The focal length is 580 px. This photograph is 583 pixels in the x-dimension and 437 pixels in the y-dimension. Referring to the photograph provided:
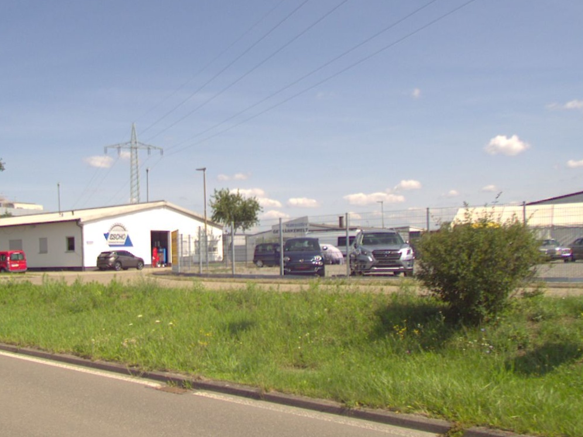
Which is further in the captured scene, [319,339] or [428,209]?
[428,209]

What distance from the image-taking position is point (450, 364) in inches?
275

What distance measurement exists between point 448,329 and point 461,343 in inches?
13.8

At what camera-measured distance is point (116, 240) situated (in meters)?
48.0

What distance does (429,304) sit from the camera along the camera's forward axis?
28.6ft

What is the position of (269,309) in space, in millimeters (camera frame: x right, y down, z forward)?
(-349, 1393, 9171)

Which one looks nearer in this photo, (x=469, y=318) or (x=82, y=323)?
(x=469, y=318)

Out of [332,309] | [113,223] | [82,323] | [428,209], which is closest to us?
[332,309]

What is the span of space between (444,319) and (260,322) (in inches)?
100

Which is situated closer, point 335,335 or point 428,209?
point 335,335

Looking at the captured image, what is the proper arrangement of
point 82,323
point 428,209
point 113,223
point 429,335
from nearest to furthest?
point 429,335, point 82,323, point 428,209, point 113,223

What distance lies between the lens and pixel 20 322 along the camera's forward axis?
33.8 ft

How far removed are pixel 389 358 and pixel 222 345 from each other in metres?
2.07

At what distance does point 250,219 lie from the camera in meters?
57.2

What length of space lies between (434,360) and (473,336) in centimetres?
72

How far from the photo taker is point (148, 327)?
906 centimetres

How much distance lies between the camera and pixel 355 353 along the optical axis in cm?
766

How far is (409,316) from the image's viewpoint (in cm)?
831

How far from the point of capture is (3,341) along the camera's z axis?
940cm

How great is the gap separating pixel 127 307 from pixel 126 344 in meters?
2.81

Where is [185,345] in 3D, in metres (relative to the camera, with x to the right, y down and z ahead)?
(-1.46, 1.71, 7.92)

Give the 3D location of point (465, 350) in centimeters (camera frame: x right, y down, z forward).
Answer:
(199, 151, 720)

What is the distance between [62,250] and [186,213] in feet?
46.8
